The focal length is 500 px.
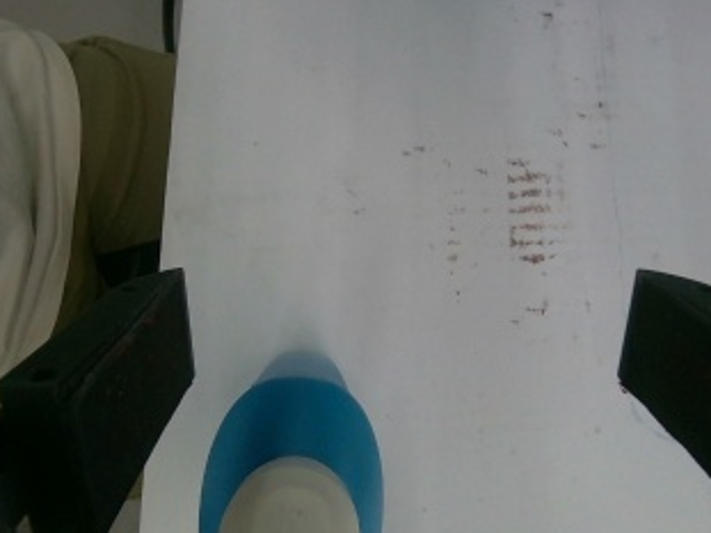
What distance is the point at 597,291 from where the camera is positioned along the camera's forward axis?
330 millimetres

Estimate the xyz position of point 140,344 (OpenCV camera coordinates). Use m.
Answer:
(-0.033, 0.012, 0.076)

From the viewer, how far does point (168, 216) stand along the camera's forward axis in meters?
0.313

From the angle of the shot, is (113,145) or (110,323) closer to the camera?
(110,323)

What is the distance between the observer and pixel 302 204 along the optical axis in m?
0.321

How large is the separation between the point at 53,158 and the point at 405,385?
30.0 cm

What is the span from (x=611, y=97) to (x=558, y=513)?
0.930ft

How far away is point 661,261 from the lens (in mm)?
337

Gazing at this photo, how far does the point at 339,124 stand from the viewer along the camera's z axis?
331 mm

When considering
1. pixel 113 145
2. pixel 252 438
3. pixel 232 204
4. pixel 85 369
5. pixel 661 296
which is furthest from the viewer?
pixel 113 145

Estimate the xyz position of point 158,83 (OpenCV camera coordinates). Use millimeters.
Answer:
(-166, -154, 417)

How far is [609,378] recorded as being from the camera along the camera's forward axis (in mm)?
322

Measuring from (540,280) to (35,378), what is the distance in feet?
1.021

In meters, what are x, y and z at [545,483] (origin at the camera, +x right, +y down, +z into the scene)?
(0.118, 0.135, 0.309)

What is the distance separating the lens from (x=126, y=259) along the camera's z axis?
477 mm

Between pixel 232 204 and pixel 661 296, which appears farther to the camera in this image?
pixel 232 204

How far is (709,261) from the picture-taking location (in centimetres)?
34.1

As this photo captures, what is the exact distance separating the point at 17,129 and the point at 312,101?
20.6 cm

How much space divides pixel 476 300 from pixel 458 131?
0.379 feet

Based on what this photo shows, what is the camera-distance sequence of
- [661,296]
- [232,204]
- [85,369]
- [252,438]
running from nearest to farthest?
[85,369], [661,296], [252,438], [232,204]

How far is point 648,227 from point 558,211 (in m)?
0.065

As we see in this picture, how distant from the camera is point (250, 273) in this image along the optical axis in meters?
0.312
